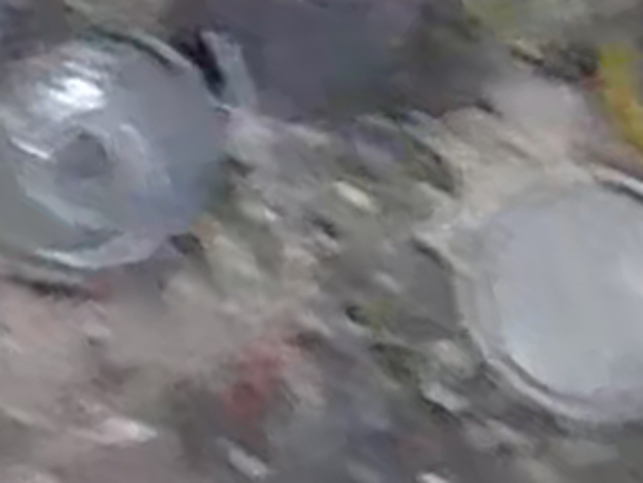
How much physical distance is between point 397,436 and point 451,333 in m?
0.04

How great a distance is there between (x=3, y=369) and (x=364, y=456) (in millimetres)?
140

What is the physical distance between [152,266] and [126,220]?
0.066 ft

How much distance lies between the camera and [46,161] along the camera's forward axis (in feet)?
2.19

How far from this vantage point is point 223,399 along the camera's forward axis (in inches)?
26.54

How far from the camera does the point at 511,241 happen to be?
2.251ft

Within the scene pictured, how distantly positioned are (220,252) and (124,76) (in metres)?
0.08

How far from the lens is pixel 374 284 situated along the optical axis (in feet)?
2.24

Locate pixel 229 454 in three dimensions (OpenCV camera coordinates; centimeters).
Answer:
(-3.5, 8.1, 67.3)

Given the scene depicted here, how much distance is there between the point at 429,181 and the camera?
0.69 metres

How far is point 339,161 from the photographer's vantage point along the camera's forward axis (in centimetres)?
69.3

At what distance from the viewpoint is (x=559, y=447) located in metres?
0.68

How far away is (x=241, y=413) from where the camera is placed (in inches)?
26.55

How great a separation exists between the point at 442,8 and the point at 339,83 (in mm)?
52

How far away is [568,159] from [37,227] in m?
0.21

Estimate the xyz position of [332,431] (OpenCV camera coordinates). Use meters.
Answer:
(0.004, 0.072, 0.675)

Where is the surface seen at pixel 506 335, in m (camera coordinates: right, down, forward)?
(0.071, 0.036, 0.681)

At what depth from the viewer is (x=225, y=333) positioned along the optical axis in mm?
676
